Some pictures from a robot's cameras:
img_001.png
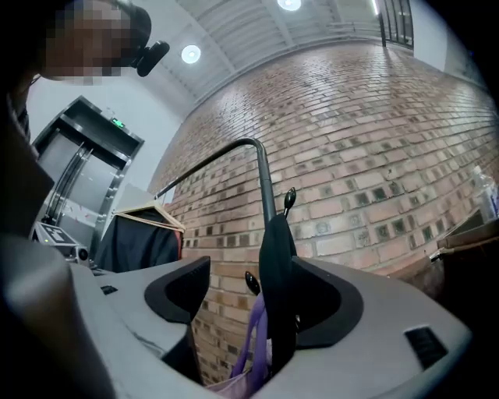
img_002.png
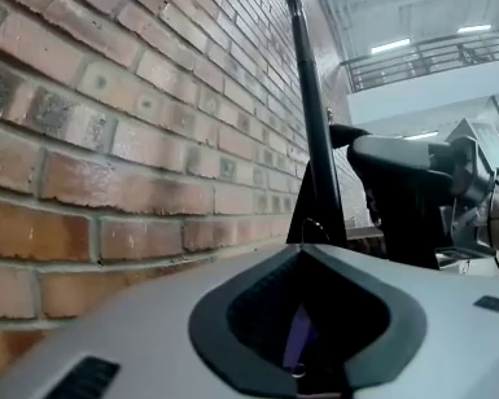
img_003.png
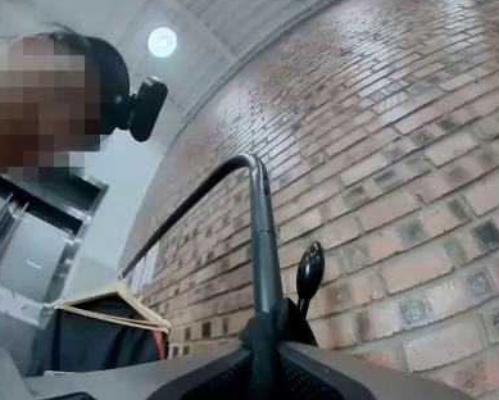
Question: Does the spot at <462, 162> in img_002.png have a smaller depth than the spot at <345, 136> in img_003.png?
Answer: yes

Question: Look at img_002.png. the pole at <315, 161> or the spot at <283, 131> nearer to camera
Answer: pole at <315, 161>

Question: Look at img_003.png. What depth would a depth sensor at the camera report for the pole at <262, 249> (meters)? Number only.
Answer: 0.174

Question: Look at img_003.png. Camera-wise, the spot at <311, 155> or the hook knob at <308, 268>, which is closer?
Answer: hook knob at <308, 268>

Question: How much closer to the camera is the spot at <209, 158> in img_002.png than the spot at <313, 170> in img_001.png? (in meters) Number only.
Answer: 0.081

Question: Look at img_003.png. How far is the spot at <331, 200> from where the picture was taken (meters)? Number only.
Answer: 0.439

